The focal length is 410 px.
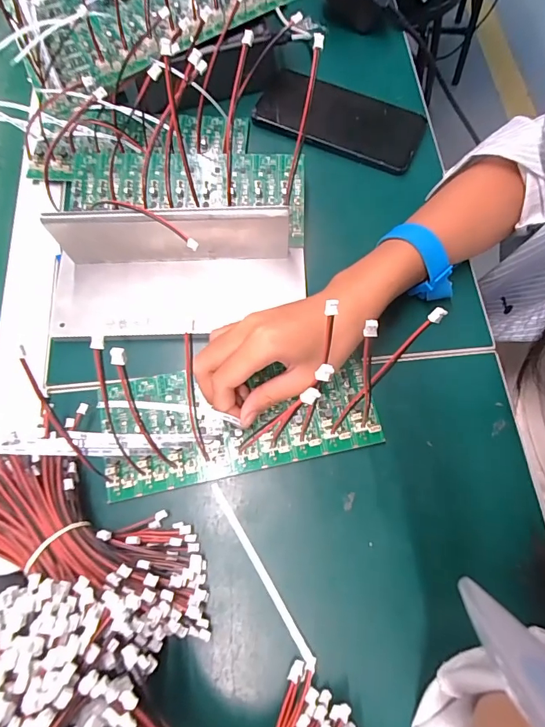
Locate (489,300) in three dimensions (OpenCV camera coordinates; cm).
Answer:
(23.4, -6.8, 44.0)

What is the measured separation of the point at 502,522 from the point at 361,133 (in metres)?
0.343

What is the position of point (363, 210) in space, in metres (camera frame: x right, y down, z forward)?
(0.083, -0.139, 0.369)

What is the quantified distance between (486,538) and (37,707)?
268mm

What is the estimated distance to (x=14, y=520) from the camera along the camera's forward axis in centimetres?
24.4

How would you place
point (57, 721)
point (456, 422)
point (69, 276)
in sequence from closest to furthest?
point (57, 721)
point (456, 422)
point (69, 276)

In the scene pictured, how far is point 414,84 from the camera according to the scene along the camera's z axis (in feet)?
1.290

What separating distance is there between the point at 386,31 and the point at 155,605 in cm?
55.6

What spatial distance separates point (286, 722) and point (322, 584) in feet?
0.237

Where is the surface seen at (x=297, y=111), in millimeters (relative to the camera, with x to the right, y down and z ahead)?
(25, -245, 397)

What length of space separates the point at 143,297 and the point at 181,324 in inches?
1.64

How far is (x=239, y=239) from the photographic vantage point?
12.19 inches

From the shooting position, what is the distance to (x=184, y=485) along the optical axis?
0.938 feet

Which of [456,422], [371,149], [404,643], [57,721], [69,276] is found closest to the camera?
[57,721]

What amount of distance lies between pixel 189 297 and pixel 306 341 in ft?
0.386

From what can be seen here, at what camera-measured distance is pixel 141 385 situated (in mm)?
306

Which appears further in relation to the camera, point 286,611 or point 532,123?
point 532,123

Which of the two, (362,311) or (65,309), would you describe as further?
(65,309)

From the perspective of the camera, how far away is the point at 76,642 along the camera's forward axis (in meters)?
0.201

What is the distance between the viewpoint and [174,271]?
33.4cm

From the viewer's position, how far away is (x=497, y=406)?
30.3cm

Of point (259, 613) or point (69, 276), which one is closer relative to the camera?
point (259, 613)

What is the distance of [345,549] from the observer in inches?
10.77
